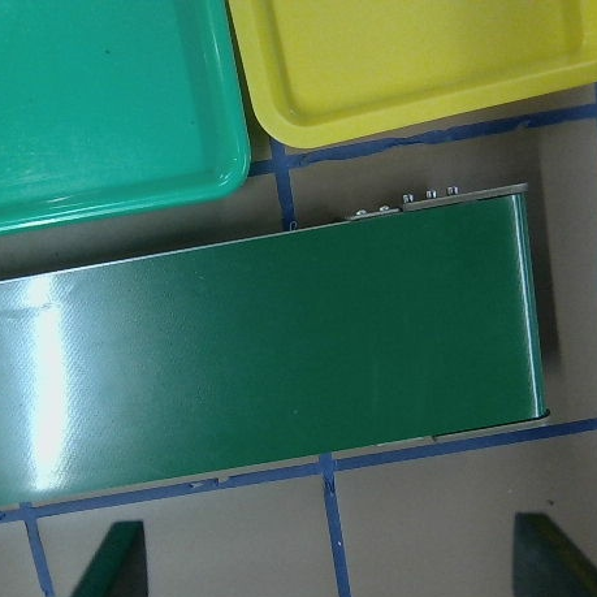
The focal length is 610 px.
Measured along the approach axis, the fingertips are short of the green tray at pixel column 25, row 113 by 11.4 inches.
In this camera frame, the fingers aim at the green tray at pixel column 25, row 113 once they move up.
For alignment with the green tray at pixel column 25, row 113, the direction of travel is left.
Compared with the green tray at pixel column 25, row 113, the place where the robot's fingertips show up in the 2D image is lower.
